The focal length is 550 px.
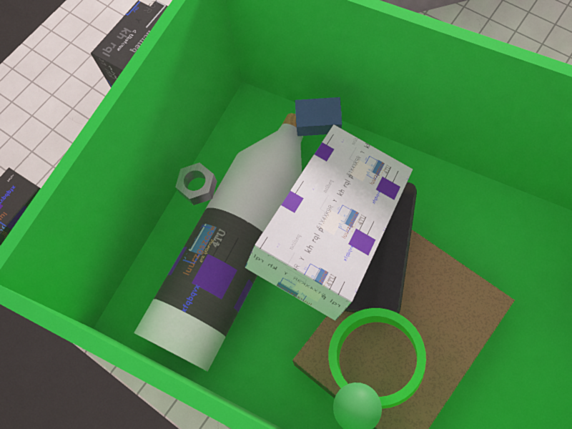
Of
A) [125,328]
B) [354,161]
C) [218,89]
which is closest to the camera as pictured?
[354,161]

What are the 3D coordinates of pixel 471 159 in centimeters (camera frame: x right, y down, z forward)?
(22.6, -6.7, 67.3)

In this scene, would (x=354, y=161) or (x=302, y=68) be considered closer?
(x=354, y=161)

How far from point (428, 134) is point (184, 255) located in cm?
32.3

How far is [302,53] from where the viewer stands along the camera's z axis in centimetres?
64.1

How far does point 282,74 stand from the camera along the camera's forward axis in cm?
69.9

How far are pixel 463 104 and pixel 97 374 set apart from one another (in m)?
1.34

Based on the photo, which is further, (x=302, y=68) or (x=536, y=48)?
(x=536, y=48)

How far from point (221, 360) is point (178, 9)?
376 mm

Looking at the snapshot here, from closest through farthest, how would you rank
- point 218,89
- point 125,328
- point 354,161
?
point 354,161 < point 125,328 < point 218,89

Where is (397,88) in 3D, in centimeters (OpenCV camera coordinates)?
(12.5, -14.1, 61.6)

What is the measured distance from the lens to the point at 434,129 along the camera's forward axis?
0.65 metres

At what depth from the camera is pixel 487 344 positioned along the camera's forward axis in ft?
2.02

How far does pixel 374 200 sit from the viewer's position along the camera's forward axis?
1.772ft

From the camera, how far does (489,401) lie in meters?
0.59

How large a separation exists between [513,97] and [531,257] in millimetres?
208

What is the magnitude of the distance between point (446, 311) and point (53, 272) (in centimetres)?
39.7

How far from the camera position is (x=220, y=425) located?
0.60 meters

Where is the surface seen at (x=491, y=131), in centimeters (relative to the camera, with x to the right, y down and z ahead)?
(22.5, -9.1, 60.6)

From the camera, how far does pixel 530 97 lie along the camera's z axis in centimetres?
53.3

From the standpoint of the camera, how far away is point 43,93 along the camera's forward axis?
0.78 meters

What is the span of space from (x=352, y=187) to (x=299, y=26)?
194 millimetres
